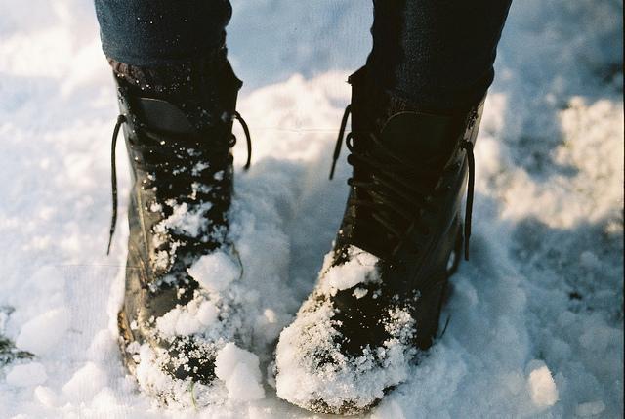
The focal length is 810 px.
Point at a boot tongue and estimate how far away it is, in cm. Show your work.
Pixel: (421, 138)
Opposite edges: (381, 132), (455, 144)
Apparent span = sqrt((455 - 381)**2 + (144 - 132)**2) = 75 px
Physical span ~ 5.7 cm
Depth = focal length * physical span / apparent span = 810 * 5.7 / 75 = 61.6 cm
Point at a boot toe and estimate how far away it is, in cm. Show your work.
Pixel: (340, 357)
Opposite edges: (276, 369), (412, 345)
Apparent span = sqrt((412 - 276)**2 + (369 - 345)**2) = 138 px
Physical span ~ 10.9 cm
Depth = focal length * physical span / apparent span = 810 * 10.9 / 138 = 64.0 cm
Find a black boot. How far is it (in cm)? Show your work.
Pixel: (176, 219)
Opposite edges: (170, 400), (182, 66)
Apparent span = sqrt((182 - 170)**2 + (400 - 66)**2) = 334 px
Physical span ~ 27.3 cm
Depth = focal length * physical span / apparent span = 810 * 27.3 / 334 = 66.2 cm
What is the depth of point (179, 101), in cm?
62.0
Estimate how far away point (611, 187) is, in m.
0.833
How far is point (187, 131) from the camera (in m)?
0.639
